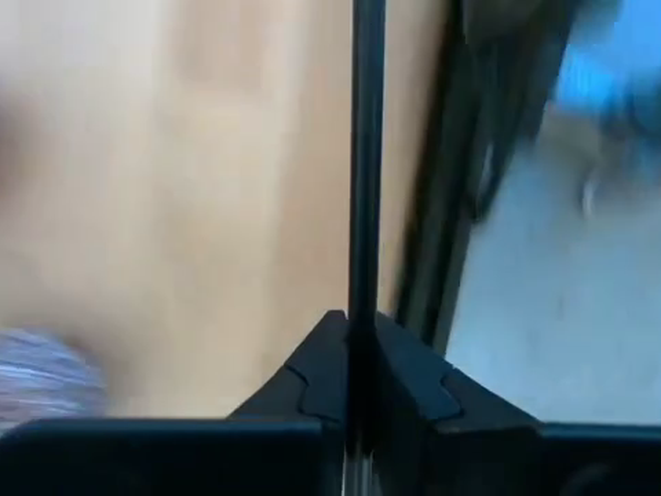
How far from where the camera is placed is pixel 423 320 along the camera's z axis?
18.8 centimetres

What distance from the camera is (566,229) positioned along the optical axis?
19.3cm

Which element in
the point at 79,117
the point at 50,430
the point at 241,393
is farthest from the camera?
the point at 241,393

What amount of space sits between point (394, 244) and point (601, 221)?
90mm

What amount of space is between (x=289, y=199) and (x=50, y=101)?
0.095 metres

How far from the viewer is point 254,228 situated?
6.91 inches

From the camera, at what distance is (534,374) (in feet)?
0.664

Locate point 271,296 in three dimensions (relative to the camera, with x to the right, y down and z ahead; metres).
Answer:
(-0.024, 0.020, 0.180)

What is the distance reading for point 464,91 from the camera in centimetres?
17.3

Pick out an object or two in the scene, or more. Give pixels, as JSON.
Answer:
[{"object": "black candlestick", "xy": [366, 164]}]

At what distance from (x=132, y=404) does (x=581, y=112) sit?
8.55 inches

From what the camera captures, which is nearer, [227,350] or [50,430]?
[50,430]

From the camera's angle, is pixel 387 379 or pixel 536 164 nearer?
pixel 387 379

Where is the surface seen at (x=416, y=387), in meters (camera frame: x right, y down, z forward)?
(0.013, 0.021, 0.068)

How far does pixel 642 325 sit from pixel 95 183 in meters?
0.243

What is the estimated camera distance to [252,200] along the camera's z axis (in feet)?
0.571

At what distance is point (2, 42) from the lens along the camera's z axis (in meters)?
0.154

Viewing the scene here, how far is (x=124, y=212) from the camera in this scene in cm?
16.8
